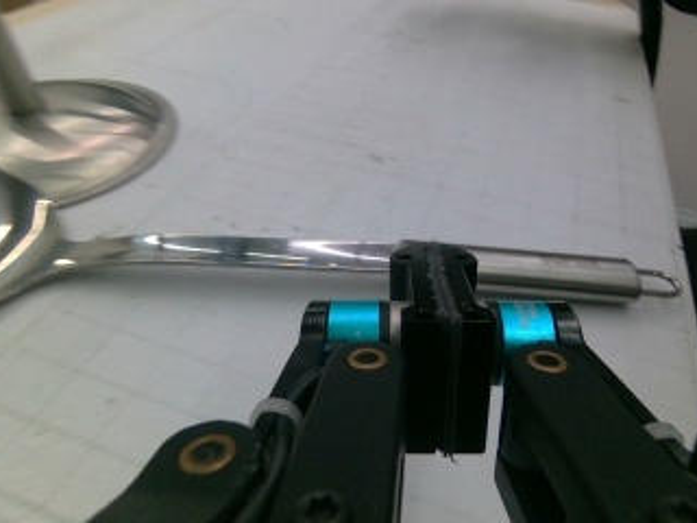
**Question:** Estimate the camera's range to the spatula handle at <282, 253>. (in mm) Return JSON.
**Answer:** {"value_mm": 199}

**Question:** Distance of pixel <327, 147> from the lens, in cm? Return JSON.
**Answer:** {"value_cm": 28.1}

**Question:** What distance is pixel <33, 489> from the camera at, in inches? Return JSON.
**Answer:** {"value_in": 5.7}

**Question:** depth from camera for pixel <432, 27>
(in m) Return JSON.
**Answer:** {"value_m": 0.428}

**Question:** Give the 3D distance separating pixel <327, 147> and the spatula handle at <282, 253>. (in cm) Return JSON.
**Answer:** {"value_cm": 10.5}

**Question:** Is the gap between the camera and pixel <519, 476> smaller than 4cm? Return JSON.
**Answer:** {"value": false}

